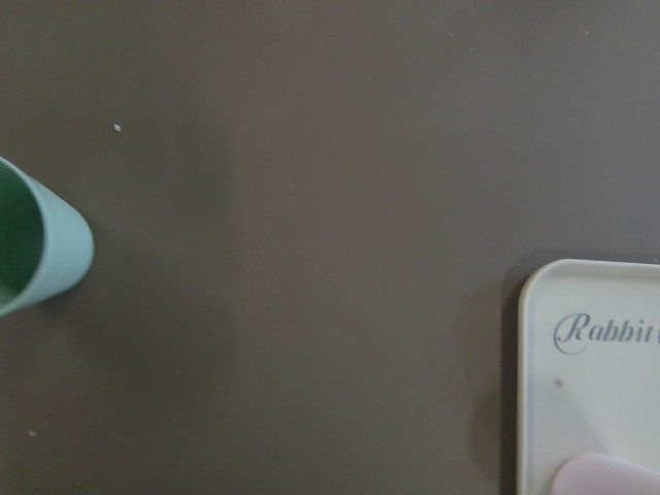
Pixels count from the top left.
Prompt: Guess how far point column 44, row 338 is from the lens.
Response: 282 millimetres

Prompt: Quick sanity check: point column 367, row 321 more than 600 millimetres out from the camera?
Response: no

Prompt: Need depth of point column 532, row 272 from the camera.
Response: 323 millimetres

Prompt: Judging from the image, how far is point column 36, row 414 from point column 446, row 141?
Response: 303 millimetres

